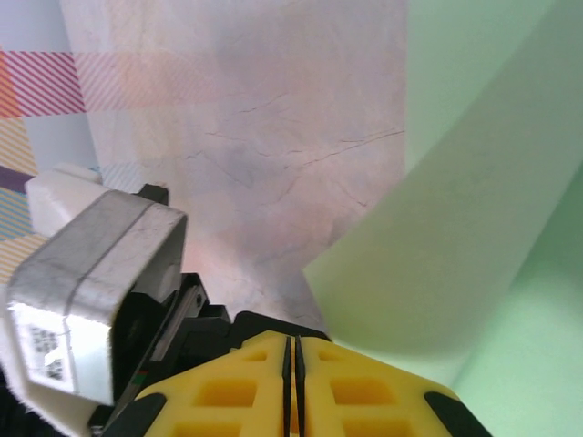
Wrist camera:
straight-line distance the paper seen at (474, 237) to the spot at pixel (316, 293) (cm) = 9.1
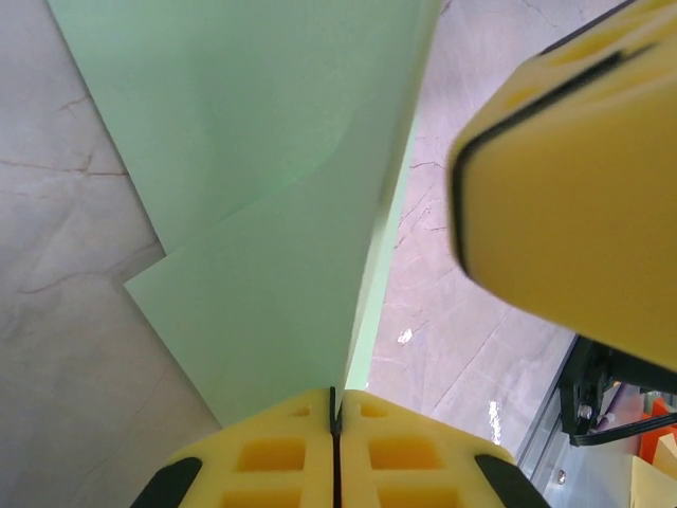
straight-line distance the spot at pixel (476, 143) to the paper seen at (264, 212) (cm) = 5.5
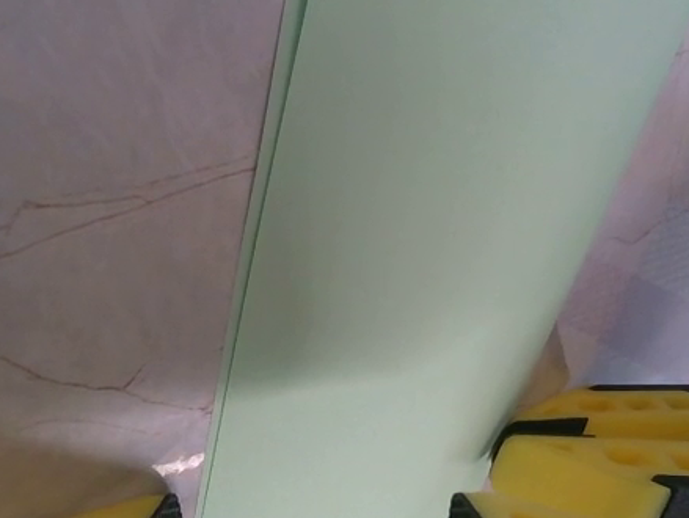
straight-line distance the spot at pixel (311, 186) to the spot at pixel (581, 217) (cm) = 8.3
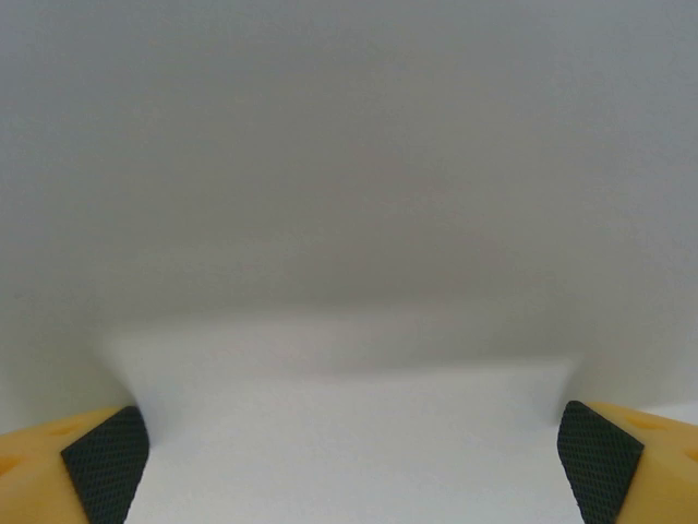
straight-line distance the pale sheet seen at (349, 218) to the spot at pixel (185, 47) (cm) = 3.8
